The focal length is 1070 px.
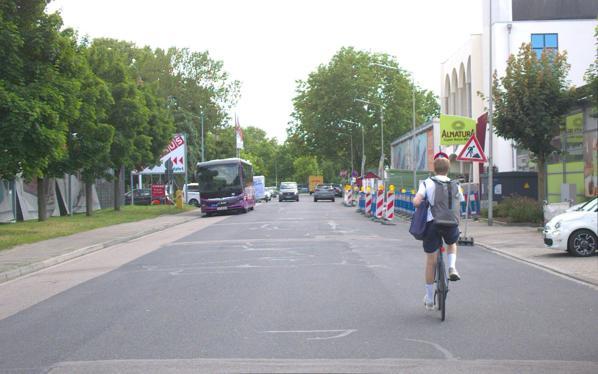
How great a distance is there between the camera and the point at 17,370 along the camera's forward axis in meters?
9.38

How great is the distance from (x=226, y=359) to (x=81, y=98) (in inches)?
1084

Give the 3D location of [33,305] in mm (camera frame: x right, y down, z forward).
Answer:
(-3813, 1763, 15434)

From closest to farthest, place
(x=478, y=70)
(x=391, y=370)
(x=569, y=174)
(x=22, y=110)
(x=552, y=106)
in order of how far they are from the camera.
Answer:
(x=391, y=370) < (x=22, y=110) < (x=552, y=106) < (x=569, y=174) < (x=478, y=70)

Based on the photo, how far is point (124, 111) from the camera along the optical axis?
174 feet

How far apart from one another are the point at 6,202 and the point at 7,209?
293 mm

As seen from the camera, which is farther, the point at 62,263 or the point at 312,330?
the point at 62,263

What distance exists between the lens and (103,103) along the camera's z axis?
4455 cm

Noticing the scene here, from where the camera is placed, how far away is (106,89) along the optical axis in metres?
46.2

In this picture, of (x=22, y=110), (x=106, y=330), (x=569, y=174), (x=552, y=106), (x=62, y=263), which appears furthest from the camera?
(x=569, y=174)

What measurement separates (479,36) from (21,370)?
68605 millimetres

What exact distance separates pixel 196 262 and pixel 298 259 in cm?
215

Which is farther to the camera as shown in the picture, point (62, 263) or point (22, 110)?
point (22, 110)

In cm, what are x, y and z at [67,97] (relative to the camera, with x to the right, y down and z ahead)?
(-754, -280, 3501)

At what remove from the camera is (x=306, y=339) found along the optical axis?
1082 centimetres

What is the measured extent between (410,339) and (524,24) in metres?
61.4

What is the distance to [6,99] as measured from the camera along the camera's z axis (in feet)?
110

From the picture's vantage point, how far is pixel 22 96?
110 feet

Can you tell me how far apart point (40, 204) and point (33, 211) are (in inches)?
38.8

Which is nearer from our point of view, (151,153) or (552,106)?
(552,106)

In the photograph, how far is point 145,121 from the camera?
53.4 m

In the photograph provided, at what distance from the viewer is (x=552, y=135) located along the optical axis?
38936 mm

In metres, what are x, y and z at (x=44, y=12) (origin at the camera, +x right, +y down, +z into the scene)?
(-8.42, -5.64, 35.62)
